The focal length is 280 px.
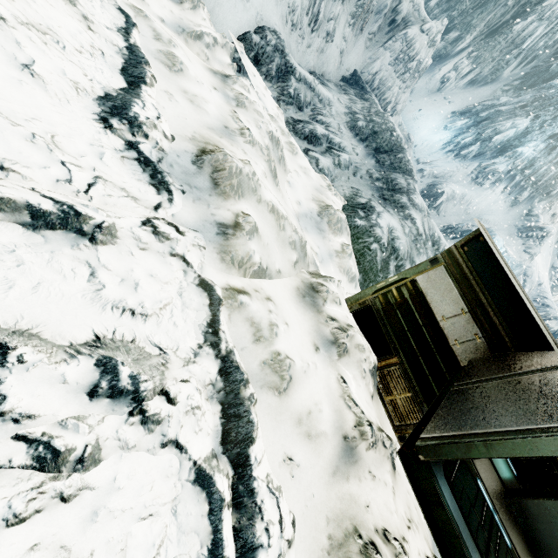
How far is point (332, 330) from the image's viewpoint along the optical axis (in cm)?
621

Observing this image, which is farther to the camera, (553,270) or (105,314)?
(553,270)

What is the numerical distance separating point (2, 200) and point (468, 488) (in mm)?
5862

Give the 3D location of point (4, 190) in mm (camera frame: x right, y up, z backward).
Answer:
(-2674, 863, -2721)

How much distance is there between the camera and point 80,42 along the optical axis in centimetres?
460

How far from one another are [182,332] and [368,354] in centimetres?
452

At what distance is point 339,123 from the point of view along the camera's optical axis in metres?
13.9

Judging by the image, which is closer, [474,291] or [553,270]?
[474,291]

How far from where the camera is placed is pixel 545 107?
23.8 meters

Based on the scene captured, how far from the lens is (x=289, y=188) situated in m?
8.99

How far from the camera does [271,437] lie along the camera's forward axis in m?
4.00

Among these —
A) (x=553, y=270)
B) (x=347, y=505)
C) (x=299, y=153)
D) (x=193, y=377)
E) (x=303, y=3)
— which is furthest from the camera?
(x=553, y=270)

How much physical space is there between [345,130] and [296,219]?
8.46 m

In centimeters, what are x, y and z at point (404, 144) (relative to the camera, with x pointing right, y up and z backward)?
(680, 732, -1516)

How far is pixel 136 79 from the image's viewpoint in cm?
525

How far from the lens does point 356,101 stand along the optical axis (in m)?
16.0

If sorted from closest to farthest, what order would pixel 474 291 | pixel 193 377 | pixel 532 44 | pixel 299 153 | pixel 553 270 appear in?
pixel 193 377 → pixel 474 291 → pixel 299 153 → pixel 532 44 → pixel 553 270

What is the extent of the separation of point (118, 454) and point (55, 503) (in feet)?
1.61

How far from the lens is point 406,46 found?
18391 mm

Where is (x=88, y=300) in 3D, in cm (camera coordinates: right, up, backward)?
(-203, -23, -297)

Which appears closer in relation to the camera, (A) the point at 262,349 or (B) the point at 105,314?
(B) the point at 105,314

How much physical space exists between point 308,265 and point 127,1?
7.45 m

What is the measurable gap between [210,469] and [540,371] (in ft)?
13.9
